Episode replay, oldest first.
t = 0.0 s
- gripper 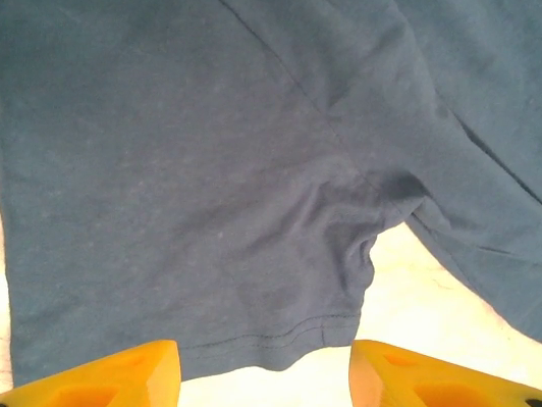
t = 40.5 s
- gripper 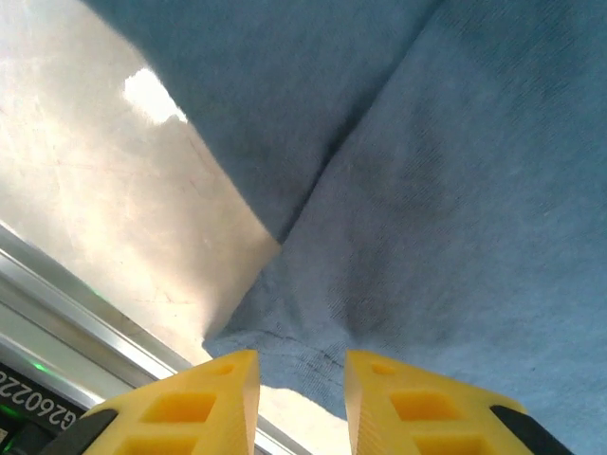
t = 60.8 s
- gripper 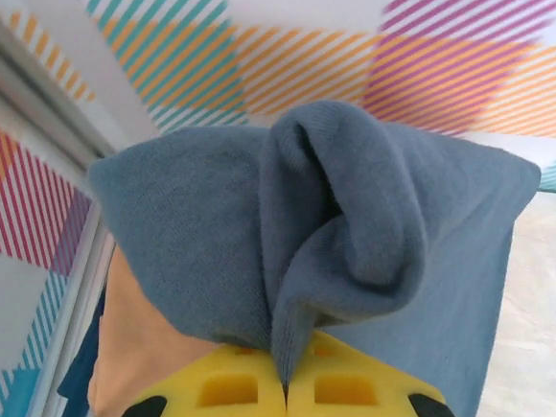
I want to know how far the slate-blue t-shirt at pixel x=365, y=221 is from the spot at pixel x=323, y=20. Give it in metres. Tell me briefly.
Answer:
Just about 0.185 m.
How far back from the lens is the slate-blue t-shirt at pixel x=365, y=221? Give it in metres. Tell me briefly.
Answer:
Around 0.067 m.
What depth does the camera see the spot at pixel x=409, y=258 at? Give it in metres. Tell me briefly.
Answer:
The depth is 0.067 m.
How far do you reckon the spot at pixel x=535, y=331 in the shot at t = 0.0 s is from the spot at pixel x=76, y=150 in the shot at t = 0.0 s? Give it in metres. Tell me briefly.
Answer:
Approximately 0.361 m.
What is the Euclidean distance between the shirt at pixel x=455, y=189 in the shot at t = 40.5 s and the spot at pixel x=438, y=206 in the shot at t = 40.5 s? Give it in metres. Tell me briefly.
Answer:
They're about 0.006 m apart.
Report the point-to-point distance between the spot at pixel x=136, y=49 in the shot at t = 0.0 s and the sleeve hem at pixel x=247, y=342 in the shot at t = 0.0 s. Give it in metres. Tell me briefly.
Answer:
Looks like 0.151 m.
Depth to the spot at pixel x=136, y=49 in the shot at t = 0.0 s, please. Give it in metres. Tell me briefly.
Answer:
Approximately 0.154 m.
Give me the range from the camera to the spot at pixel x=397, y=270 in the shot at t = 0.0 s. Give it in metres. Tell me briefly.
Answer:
Around 0.244 m.
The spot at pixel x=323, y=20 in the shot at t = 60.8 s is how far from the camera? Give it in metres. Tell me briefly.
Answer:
About 0.215 m from the camera.
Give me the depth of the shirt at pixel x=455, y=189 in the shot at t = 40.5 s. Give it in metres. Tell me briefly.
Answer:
It's roughly 0.089 m from the lens.
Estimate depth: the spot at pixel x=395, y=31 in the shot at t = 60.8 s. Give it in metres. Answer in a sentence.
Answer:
The camera is 0.216 m from the spot at pixel x=395, y=31 in the shot at t = 60.8 s.
